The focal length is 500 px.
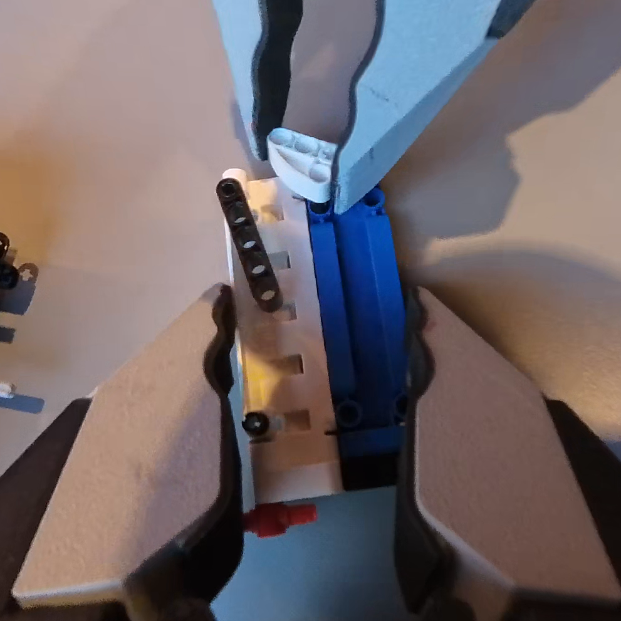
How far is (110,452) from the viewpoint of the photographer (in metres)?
0.081

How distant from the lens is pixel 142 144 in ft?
0.582

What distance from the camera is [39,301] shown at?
16.3cm

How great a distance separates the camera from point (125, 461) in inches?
3.10

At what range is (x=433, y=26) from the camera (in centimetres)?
10.2

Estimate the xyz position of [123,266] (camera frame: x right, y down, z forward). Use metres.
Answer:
(-0.060, -0.013, 0.165)

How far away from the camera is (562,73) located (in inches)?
6.84

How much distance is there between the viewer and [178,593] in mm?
67

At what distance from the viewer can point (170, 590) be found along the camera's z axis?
2.57 inches

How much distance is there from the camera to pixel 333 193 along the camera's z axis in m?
0.148
